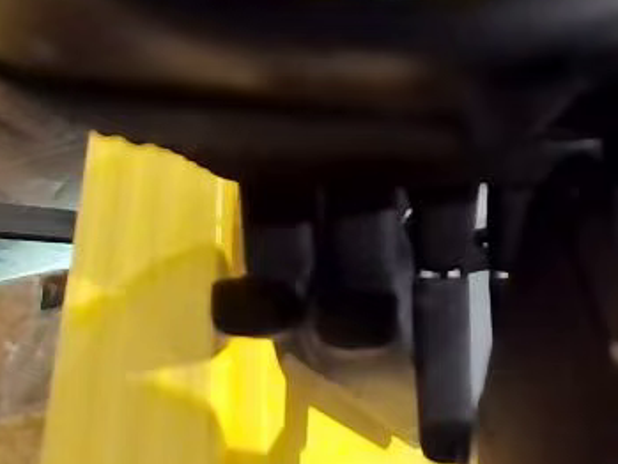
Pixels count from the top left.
> So how much further back is pixel (x=337, y=231) than pixel (x=544, y=353), then (centimetres)? Return JSON.
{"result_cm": 4.8}
> So how much further back is pixel (x=271, y=369) than pixel (x=516, y=342), then (centimetres)? Return JSON.
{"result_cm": 7.7}
> So how much further back is pixel (x=101, y=280) than pixel (x=9, y=82), then (centimetres)? Return JSON.
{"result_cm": 9.1}
> Estimate how far from the lens pixel (x=597, y=38) is. In centimetres, please. Return JSON.
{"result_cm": 4.2}
> Please give distance of pixel (x=337, y=231) from pixel (x=597, y=38). In centimetres, please. Return JSON.
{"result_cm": 6.9}
> Roughly how far is pixel (x=9, y=82) from pixel (x=516, y=342) in the actual scene (centimetres)? Return JSON.
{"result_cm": 6.3}
